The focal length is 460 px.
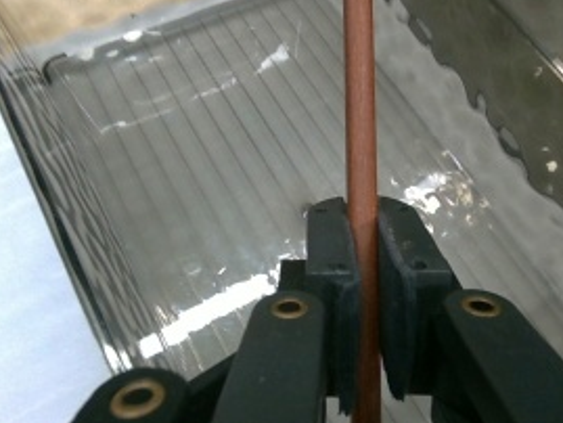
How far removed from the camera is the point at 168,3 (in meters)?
0.235

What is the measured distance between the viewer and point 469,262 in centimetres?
18.8

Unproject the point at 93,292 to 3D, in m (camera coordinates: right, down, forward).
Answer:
(-0.043, 0.018, 0.108)

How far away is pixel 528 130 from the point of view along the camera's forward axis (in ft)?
0.520

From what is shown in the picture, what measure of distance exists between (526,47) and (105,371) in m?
0.185

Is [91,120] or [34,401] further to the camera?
[91,120]

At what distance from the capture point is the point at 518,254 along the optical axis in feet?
0.621

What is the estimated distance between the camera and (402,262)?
0.259ft

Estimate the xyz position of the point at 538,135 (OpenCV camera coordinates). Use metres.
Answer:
(0.093, -0.028, 0.156)

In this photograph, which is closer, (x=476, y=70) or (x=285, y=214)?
(x=476, y=70)

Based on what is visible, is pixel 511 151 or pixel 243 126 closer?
pixel 511 151

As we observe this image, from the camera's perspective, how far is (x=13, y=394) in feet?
0.542

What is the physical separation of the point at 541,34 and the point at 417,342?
155 mm

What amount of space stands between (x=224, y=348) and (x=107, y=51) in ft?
0.504

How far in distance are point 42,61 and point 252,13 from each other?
0.104 metres

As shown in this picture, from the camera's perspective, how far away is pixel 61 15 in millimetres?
218

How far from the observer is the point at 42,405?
16.4 centimetres

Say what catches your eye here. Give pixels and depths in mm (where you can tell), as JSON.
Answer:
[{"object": "ribbed bin floor", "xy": [191, 162], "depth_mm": 204}, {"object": "chopstick", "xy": [358, 78]}]
